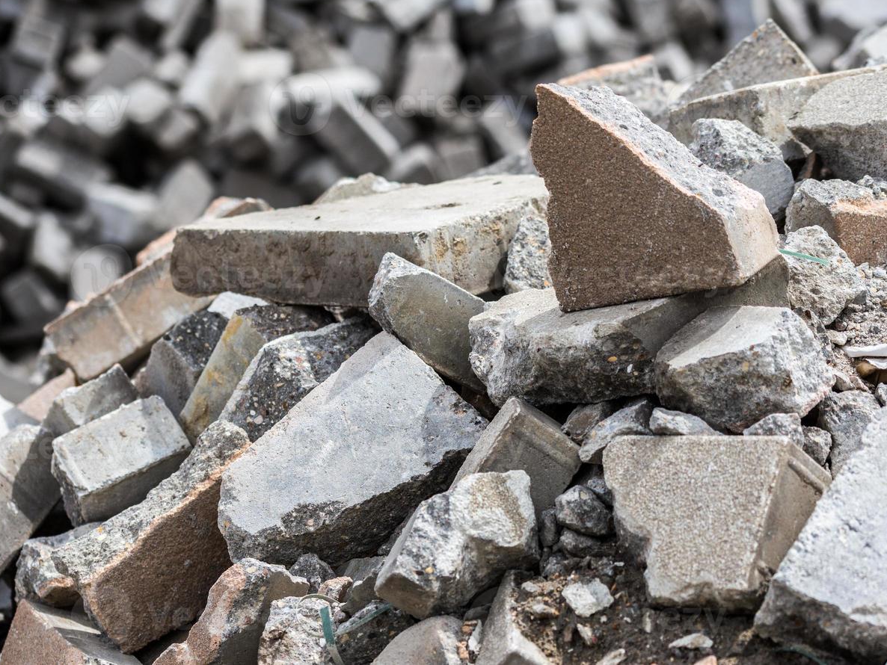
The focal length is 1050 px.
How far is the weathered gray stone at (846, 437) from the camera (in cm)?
252.9
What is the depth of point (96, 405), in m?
3.523
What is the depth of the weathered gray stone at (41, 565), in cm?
310.9
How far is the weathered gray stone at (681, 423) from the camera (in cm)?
242.8
